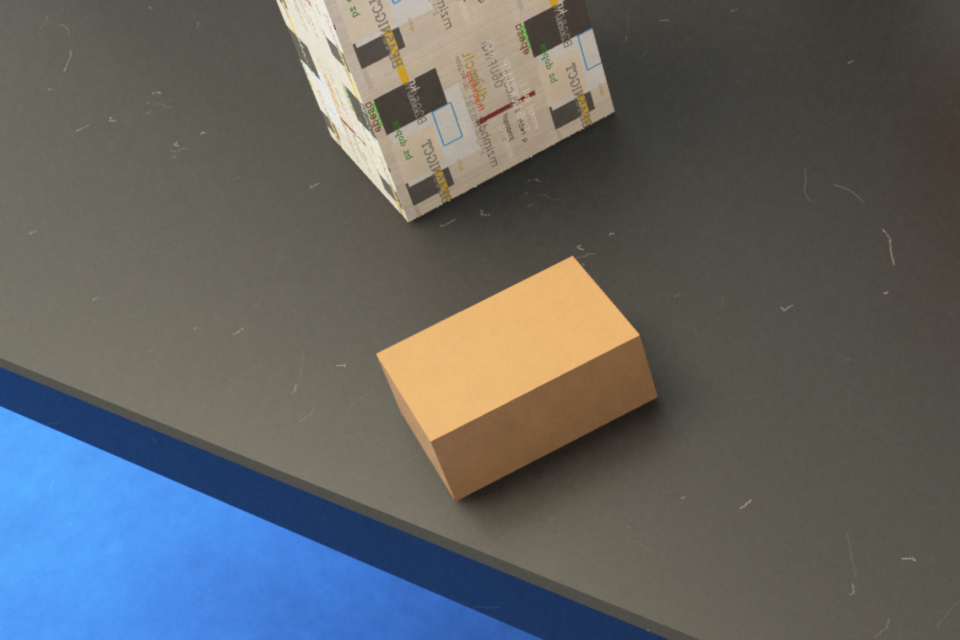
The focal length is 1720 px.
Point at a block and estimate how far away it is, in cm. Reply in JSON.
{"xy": [517, 376], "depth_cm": 45.6}
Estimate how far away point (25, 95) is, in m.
0.696
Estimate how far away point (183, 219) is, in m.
0.598
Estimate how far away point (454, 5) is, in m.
0.526
